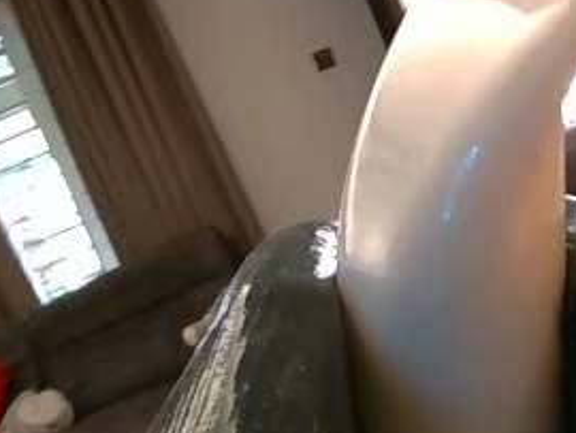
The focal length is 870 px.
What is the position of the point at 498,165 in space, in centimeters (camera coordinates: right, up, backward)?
(1.6, 0.4, -6.6)

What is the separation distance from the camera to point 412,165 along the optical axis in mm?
69

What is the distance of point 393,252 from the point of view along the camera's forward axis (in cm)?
7.0

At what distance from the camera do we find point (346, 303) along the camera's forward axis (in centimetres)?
7.3

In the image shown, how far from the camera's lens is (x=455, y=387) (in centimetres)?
7.1

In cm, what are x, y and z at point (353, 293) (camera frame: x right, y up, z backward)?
(0.6, -0.6, -7.3)

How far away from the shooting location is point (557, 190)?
7.0 centimetres

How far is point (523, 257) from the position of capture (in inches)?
2.68

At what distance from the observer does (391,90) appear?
0.240 ft

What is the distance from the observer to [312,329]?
0.219ft

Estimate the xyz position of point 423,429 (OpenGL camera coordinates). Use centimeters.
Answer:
(1.2, -1.8, -7.3)

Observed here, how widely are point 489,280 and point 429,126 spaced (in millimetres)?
13

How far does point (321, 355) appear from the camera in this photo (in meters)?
0.07
